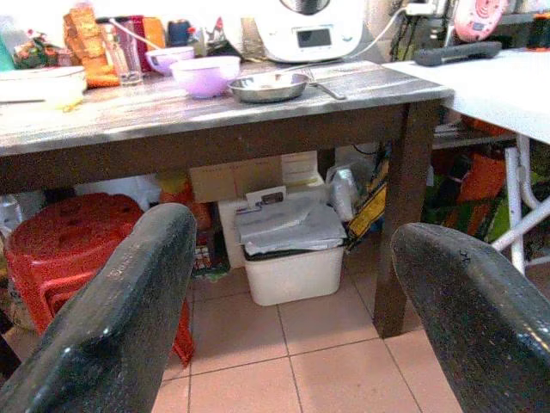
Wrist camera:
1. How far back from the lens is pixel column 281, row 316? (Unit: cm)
105
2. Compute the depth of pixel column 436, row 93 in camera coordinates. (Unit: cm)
58
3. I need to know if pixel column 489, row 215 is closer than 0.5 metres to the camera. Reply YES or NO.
NO
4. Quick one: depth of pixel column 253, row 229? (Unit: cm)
101
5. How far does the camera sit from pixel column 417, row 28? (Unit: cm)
98
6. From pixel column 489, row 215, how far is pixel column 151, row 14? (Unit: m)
1.20
